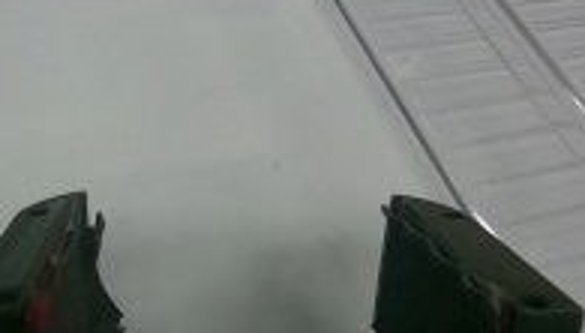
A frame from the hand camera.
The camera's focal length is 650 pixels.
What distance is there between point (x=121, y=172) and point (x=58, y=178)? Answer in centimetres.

1.3 cm

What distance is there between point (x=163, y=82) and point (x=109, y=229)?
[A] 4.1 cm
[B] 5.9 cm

[A]

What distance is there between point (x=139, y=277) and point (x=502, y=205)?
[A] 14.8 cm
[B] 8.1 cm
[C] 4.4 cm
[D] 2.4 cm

[B]

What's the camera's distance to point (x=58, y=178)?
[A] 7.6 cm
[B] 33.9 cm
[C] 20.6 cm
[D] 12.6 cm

[D]

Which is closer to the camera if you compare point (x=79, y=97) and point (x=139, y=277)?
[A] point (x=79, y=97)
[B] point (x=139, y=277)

[B]

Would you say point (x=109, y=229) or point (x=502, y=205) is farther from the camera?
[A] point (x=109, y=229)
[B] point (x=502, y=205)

[B]

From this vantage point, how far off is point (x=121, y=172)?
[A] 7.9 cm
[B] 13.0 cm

[B]

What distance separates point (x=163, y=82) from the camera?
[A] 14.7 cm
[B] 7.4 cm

[A]

